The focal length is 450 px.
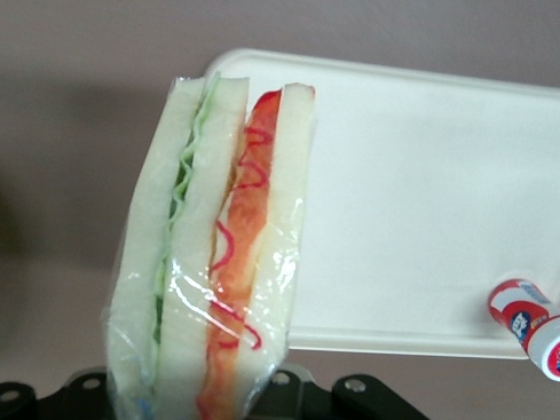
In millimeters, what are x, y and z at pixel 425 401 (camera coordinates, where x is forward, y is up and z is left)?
(492, -206, -156)

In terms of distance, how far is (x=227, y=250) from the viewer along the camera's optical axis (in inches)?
4.39

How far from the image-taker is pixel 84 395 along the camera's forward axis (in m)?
0.107

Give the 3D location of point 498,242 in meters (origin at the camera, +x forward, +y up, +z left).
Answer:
(0.428, -0.030, -0.203)

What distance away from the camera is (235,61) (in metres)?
0.338

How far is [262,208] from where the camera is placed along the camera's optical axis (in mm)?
118

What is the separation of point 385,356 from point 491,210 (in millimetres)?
178

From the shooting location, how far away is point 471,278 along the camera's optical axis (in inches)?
17.26

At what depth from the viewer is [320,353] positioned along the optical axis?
1.479 feet

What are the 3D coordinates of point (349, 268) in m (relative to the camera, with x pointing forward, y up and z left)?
(0.417, -0.054, -0.064)

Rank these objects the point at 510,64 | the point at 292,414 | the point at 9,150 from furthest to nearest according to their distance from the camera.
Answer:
the point at 510,64, the point at 9,150, the point at 292,414

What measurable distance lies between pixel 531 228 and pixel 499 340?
0.125 m

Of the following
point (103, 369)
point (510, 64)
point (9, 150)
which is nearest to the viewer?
point (103, 369)

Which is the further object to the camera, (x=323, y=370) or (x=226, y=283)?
(x=323, y=370)

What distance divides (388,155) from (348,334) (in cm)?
18.2

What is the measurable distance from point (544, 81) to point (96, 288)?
1.394ft

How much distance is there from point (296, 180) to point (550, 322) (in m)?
0.356

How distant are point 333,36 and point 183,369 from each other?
0.303 metres

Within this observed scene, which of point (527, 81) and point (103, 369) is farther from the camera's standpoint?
point (527, 81)

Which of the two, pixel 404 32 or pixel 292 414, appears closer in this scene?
pixel 292 414

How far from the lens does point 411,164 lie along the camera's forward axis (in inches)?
15.29

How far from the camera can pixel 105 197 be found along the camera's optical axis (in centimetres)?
36.6

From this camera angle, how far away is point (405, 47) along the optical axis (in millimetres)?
353
